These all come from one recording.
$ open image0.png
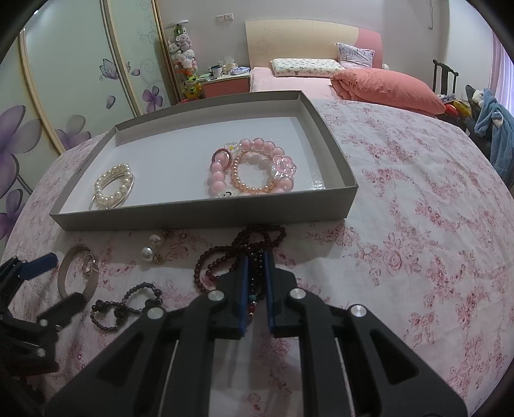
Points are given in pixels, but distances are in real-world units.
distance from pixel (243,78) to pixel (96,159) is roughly 1723 millimeters
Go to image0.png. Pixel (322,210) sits 132 millimeters from the camera.
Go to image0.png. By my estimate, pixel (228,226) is 147 millimeters from the camera.
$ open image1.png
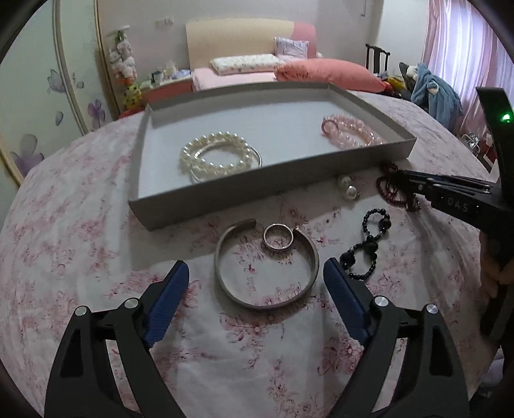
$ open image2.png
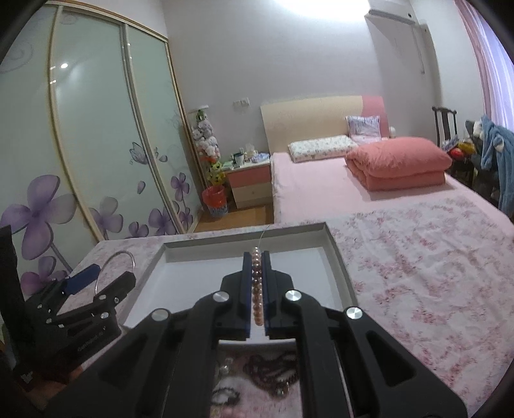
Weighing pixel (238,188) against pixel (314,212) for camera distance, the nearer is pixel (314,212).
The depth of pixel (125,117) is 1111 millimeters.
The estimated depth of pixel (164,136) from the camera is 1619 millimeters.
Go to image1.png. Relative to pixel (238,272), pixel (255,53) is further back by 1530 millimeters.
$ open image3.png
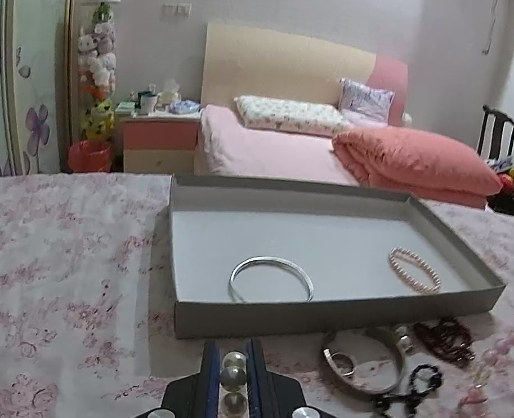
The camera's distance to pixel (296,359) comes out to 221 millimeters.
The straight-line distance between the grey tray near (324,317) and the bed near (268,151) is 1389 millimeters.
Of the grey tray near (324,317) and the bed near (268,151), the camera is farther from the bed.
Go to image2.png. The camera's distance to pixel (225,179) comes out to 2165 millimeters.
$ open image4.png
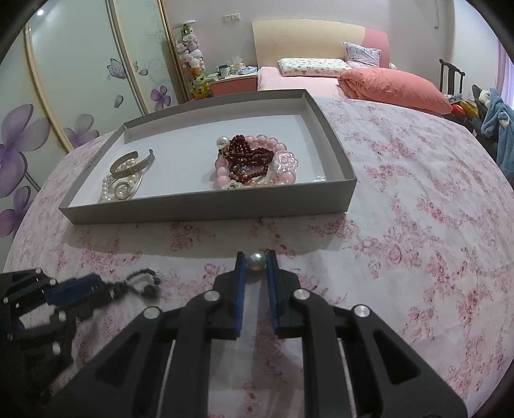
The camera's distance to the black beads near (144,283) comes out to 126 millimeters.
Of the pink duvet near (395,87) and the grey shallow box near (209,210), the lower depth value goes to the grey shallow box.
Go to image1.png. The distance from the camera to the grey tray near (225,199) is 145 millimeters.
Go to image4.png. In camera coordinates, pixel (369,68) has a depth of 866 millimeters.
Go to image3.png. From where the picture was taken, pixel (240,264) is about 298 millimeters away.
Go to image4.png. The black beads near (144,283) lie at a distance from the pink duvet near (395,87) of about 1267 millimeters.
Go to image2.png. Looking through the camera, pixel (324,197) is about 1113 millimeters away.
